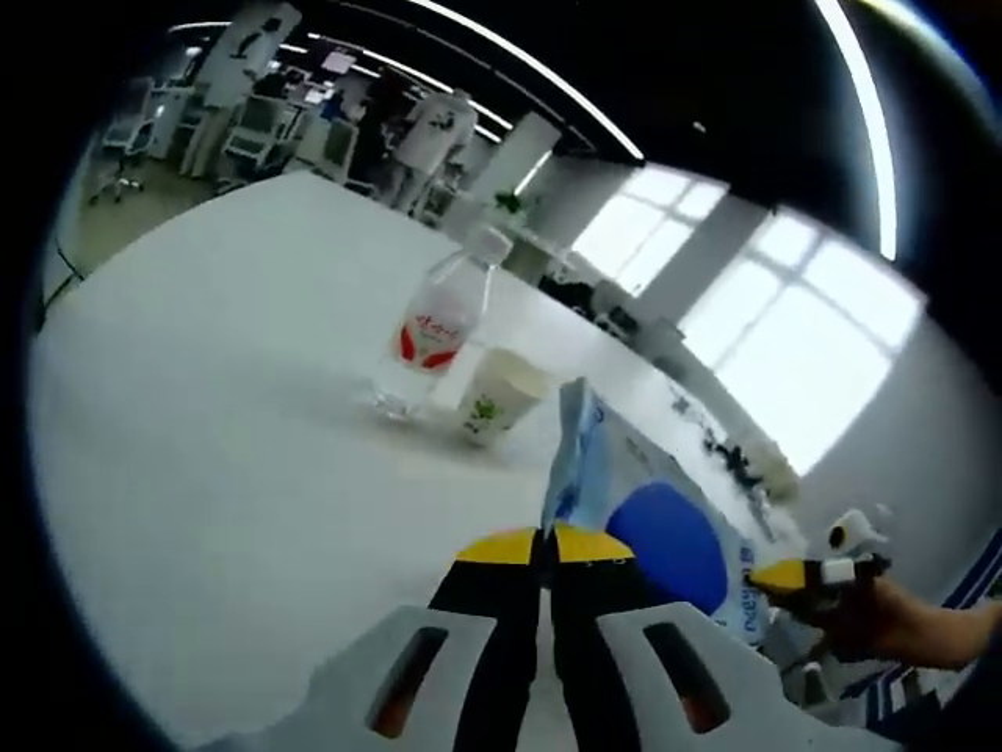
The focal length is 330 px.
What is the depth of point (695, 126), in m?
1.978
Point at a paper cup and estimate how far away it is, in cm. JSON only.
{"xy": [493, 392], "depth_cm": 29.1}
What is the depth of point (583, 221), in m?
4.464
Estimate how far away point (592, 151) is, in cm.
475.0
